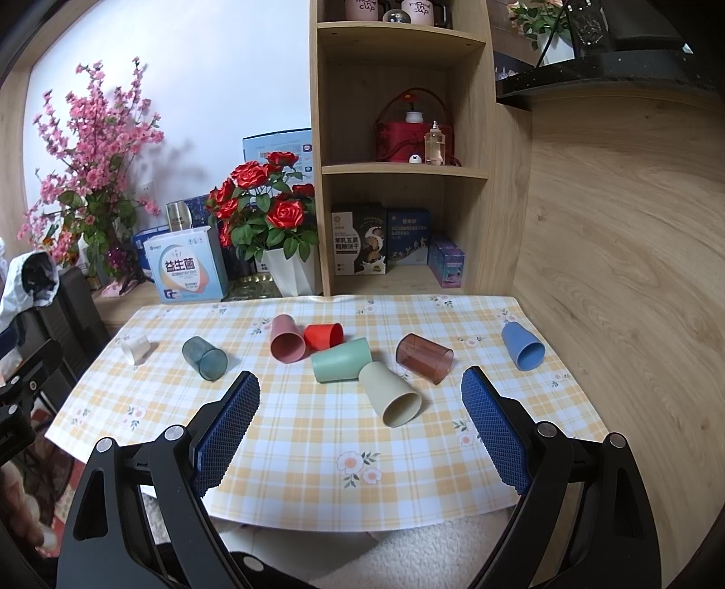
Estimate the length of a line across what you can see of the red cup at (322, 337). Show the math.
Actual size ~ 8.2 cm
Edge pixels: (304, 338), (343, 336)
Apparent size = sqrt((343 - 304)**2 + (338 - 336)**2) = 39 px
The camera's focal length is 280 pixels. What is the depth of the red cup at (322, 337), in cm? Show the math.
Depth = focal length * actual size / apparent size = 280 * 8.2 / 39 = 58.9 cm
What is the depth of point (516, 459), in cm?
6.4
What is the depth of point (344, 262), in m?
0.931
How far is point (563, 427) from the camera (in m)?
0.360
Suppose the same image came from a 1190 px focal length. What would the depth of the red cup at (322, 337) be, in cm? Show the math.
Depth = focal length * actual size / apparent size = 1190 * 8.2 / 39 = 250.2 cm
